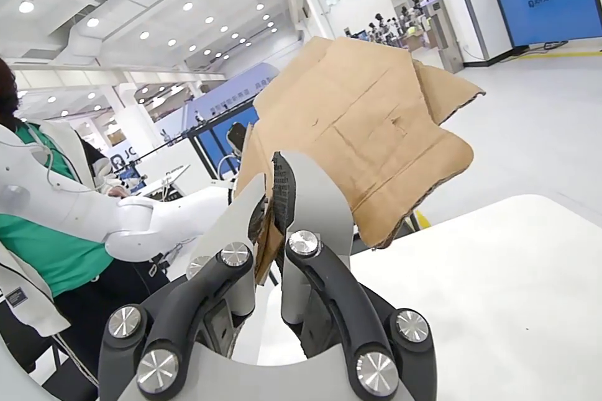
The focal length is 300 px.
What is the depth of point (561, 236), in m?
0.43
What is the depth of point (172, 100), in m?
5.72
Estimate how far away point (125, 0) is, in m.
4.44
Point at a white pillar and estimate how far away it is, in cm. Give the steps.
Position in the image: (132, 115)
Opposite edges: (117, 123), (146, 110)
Size in the image = sqrt((146 - 117)**2 + (123 - 110)**2) = 32 px
Actual size ~ 54.9 cm
Depth = focal length * actual size / size in the image = 300 * 54.9 / 32 = 514.7 cm
